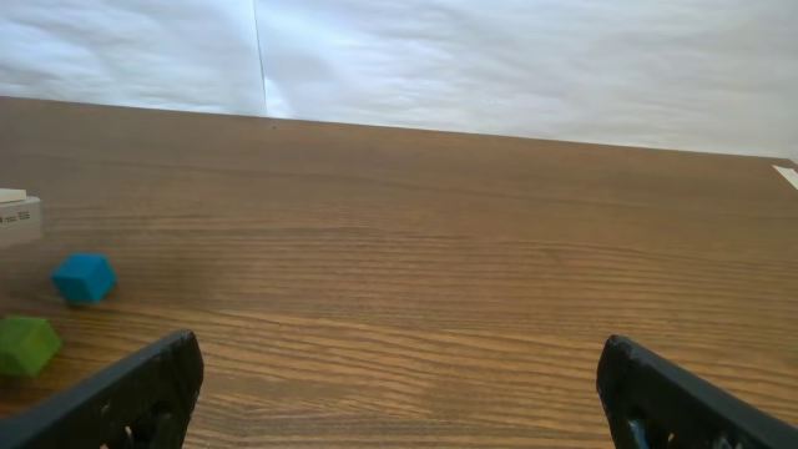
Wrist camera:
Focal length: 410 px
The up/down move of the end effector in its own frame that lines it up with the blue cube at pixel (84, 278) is 10.4 cm down.
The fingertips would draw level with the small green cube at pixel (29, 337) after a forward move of 11.9 cm.
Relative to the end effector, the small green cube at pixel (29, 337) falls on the left.
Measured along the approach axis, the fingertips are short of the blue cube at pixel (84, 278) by 17.4 cm.
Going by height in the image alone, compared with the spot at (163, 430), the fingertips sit higher.
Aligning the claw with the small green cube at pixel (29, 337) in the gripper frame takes 23.9 cm left and 11.1 cm down.
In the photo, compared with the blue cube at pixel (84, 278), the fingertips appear lower.
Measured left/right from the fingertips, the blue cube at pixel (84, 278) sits 24.0 cm left.
